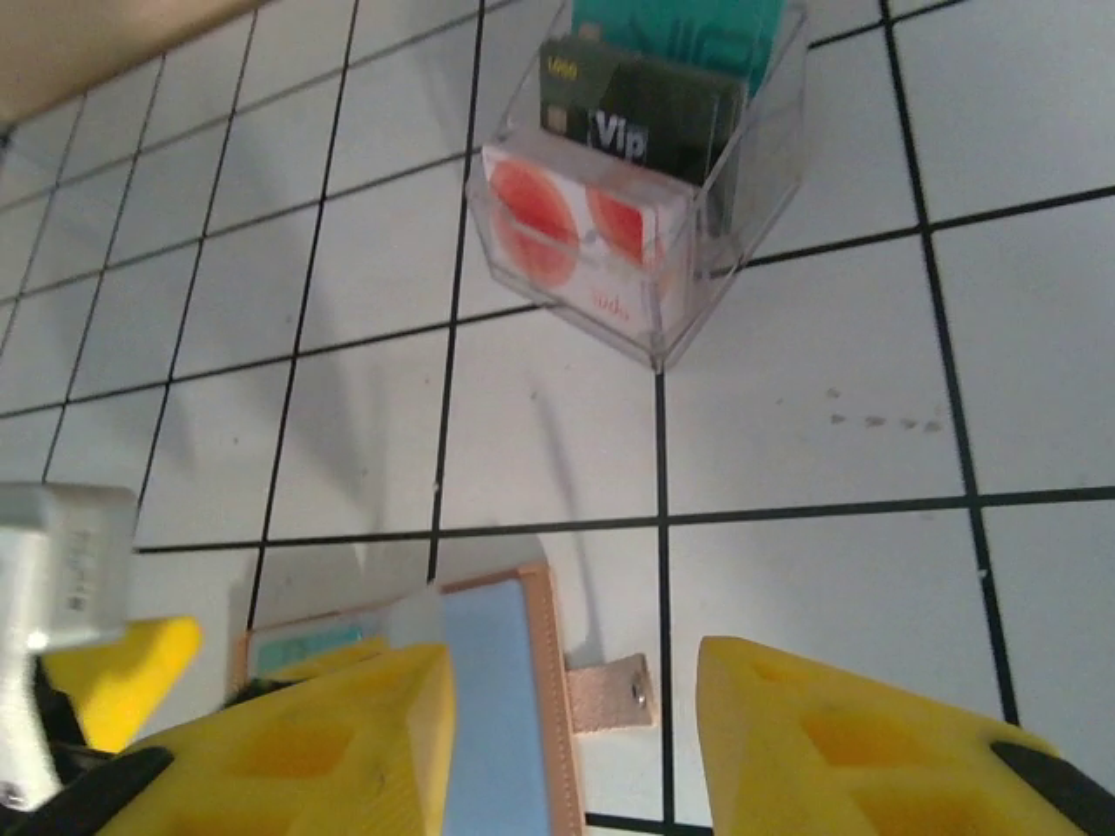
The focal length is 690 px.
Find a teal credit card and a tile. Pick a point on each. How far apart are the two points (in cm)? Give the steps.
Teal credit card: pixel (725, 35), depth: about 23.3 cm
Tile: pixel (826, 413), depth: about 24.0 cm
Gap in the image plane: about 13.4 cm
Depth gap = 24.0 - 23.3 = 0.7 cm
Distance = sqrt(gap in the image plane^2 + depth gap^2) = sqrt(13.4^2 + 0.7^2) = 13.4 cm
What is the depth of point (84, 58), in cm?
59.1
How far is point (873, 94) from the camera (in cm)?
27.1
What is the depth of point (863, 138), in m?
0.27
